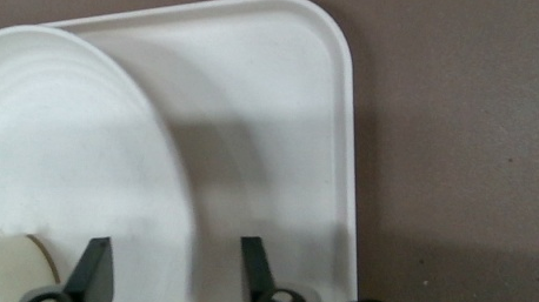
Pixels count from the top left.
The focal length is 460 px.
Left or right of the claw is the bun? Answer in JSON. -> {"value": "left"}
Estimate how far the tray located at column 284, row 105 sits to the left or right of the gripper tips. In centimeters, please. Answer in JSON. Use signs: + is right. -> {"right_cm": 4.5}
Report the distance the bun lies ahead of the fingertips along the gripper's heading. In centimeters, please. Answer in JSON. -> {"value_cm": 3.4}
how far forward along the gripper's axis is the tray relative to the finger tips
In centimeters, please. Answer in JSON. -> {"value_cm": 3.5}
